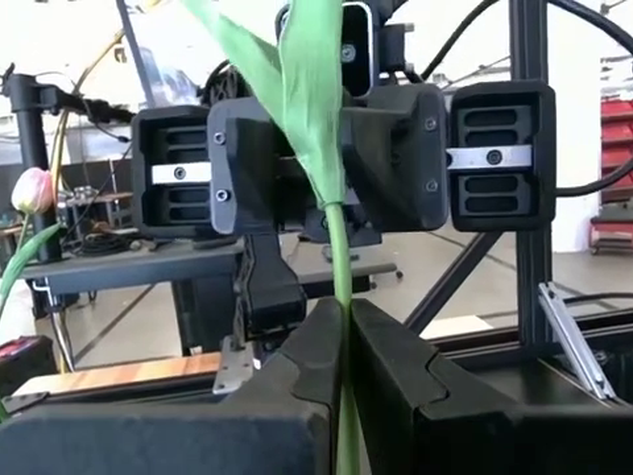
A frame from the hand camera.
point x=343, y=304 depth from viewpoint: 100 mm
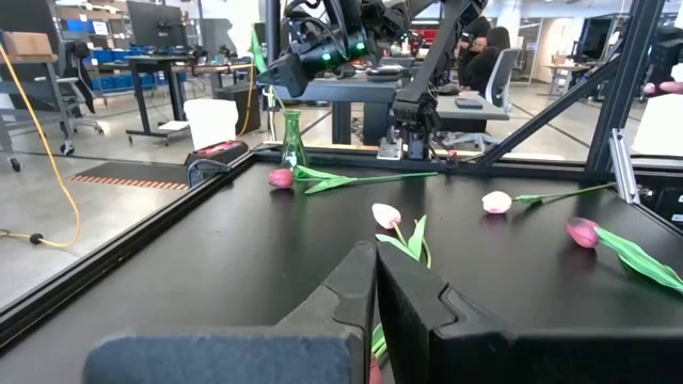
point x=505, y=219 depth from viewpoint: 528 mm
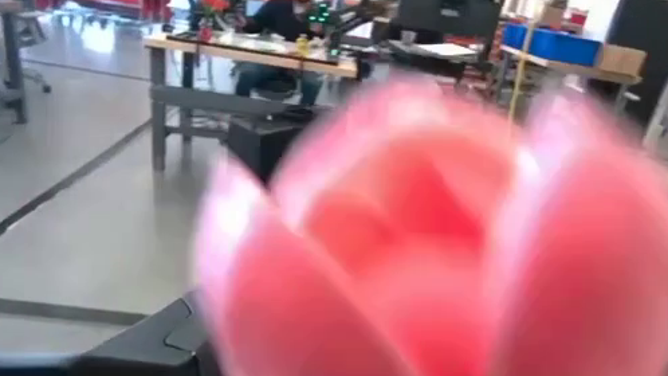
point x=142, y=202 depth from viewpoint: 2388 mm
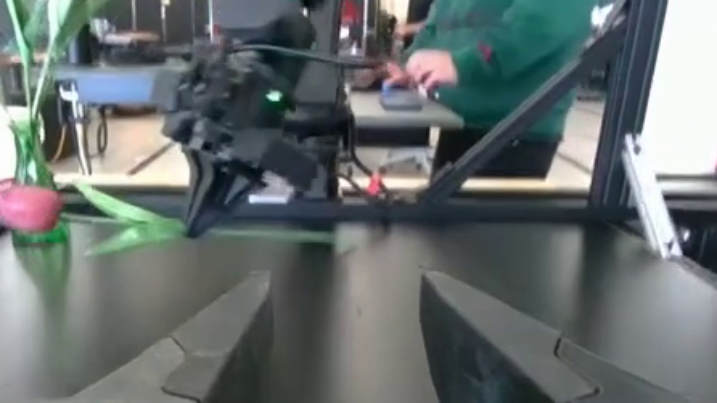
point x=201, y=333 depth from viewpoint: 74 mm
